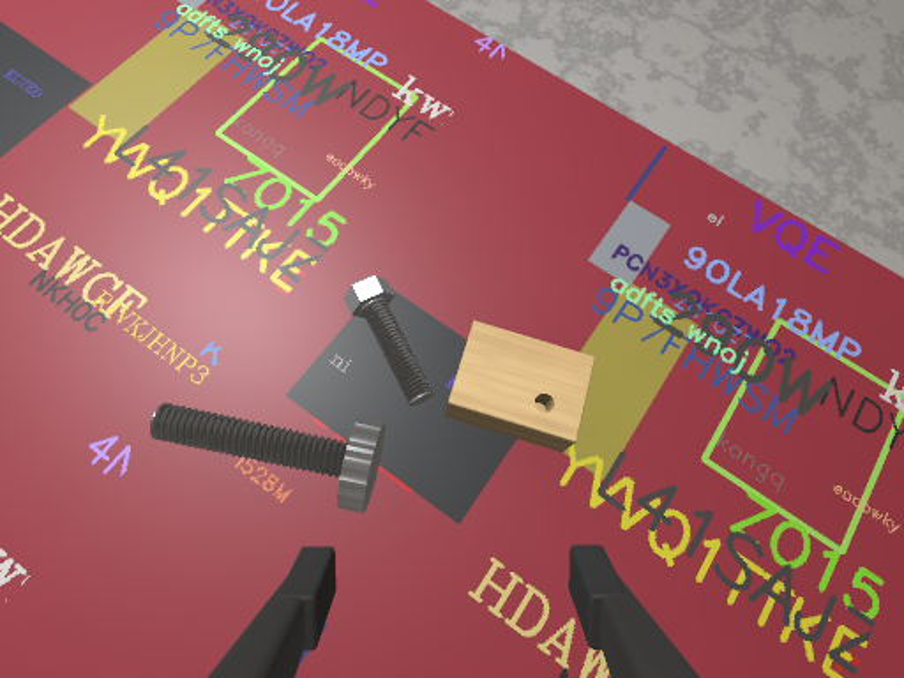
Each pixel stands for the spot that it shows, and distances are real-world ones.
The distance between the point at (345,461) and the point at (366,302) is 10 cm.
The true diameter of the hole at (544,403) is 1 cm.
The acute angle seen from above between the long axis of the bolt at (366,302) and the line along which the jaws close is 63°.
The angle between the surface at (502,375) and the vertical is 90°.
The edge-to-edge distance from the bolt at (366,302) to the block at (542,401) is 1 cm.
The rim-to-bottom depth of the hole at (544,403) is 2 cm.
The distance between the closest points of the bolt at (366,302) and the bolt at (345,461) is 2 cm.
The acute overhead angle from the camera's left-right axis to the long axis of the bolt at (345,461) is 11°.
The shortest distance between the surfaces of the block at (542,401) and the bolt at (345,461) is 3 cm.
